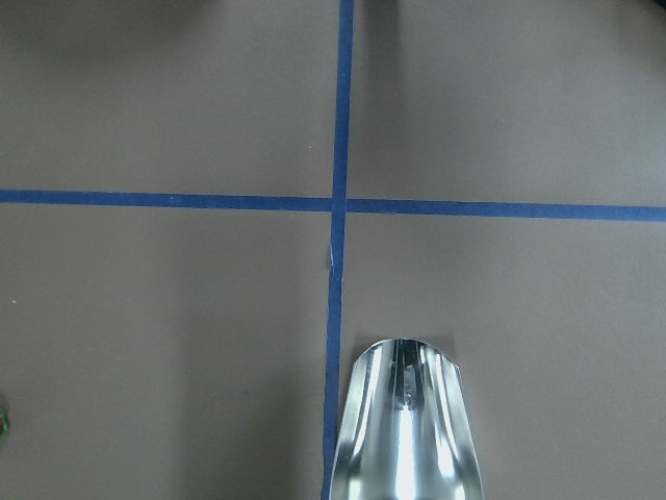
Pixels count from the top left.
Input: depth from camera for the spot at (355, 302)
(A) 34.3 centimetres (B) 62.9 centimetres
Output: (A)
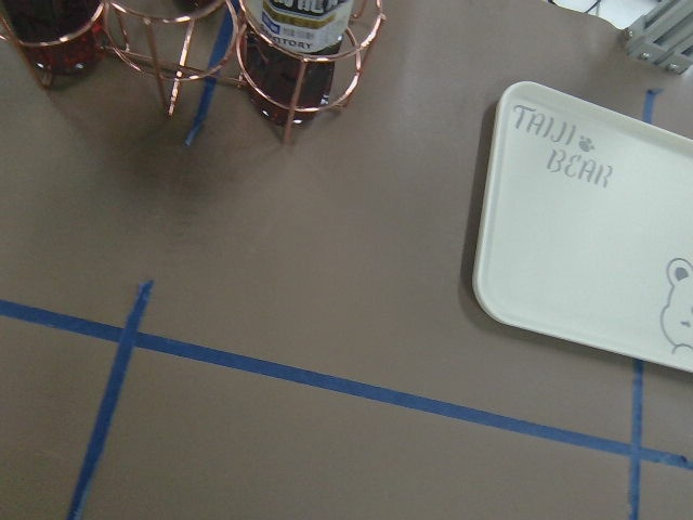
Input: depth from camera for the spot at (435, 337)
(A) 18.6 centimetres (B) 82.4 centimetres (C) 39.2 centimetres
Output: (C)
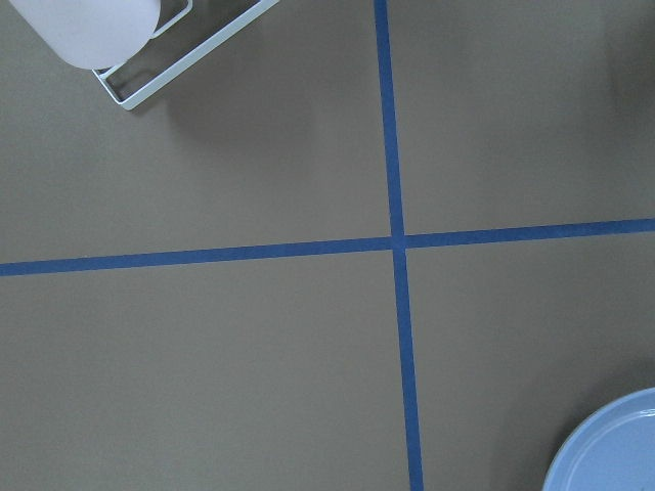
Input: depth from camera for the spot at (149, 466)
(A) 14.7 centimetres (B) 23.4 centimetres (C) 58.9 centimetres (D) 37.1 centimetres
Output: (D)
